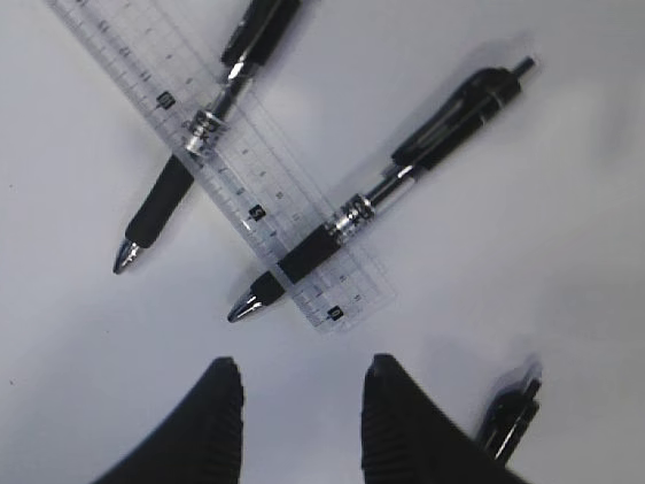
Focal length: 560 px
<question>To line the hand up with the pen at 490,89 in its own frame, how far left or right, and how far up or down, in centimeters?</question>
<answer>6.9 cm right; 4.3 cm up.</answer>
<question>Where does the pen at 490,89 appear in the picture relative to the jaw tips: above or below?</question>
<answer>Above.</answer>
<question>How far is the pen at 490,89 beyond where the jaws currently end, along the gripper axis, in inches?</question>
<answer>Approximately 4.1 in.</answer>
